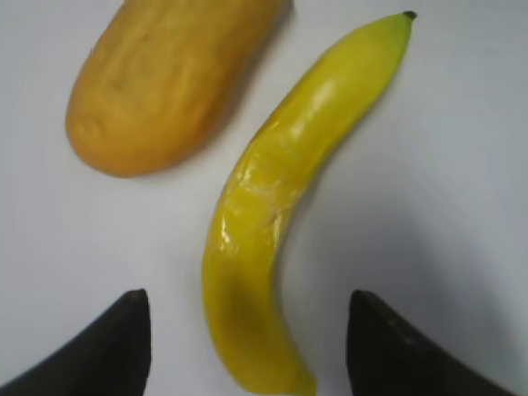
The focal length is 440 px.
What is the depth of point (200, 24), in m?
0.16
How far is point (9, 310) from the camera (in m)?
0.22
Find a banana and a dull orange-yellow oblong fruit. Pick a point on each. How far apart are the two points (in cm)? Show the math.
Banana: pixel (264, 218), depth ≈ 18.0 cm
Dull orange-yellow oblong fruit: pixel (164, 82), depth ≈ 16.1 cm
Gap across the image ≈ 6.2 cm
Depth gap = 18.0 - 16.1 = 1.9 cm
Straight-line distance = sqrt(gap across the image^2 + depth gap^2) = sqrt(6.2^2 + 1.9^2) = 6.5 cm
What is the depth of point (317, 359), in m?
0.20
